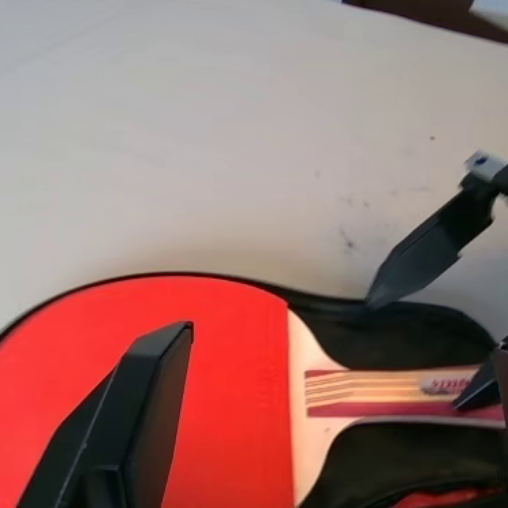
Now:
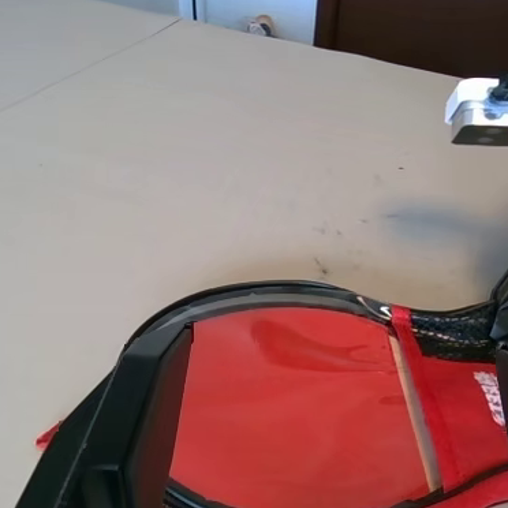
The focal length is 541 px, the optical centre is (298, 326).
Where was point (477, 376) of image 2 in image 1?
hidden
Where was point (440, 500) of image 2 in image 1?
moved
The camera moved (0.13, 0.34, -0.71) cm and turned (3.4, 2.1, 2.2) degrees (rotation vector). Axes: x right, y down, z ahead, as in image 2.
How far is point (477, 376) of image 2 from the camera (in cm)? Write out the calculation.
Same point in image 1: hidden, so can't triangulate
Depth by eye ~ 29.7 cm
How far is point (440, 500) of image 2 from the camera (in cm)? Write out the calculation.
Same point in image 1: it moved, so can't triangulate
Depth by eye ~ 23.9 cm
